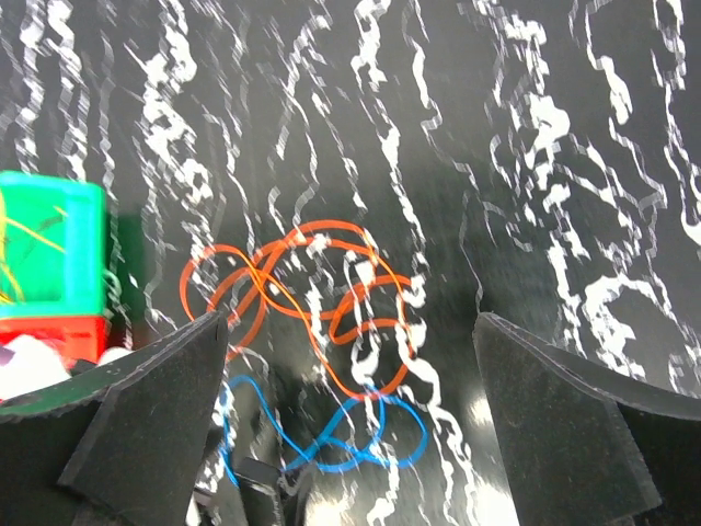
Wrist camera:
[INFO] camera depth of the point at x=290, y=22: 16.0 in
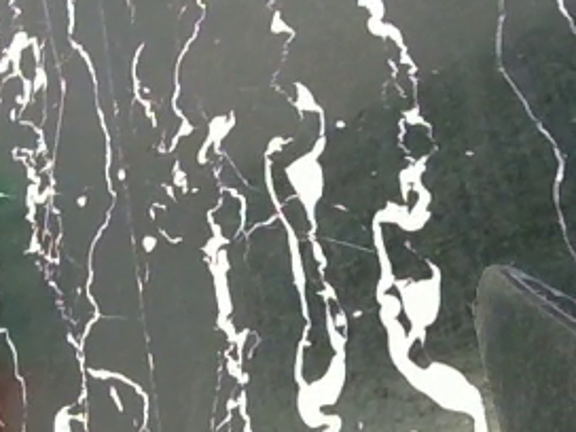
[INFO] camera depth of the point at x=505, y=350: 5.4 in
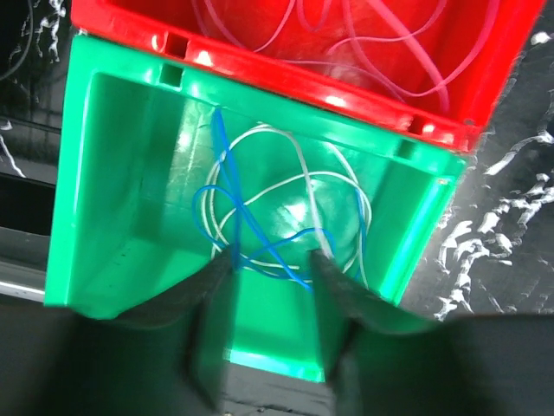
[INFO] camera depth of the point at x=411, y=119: 4.8 in
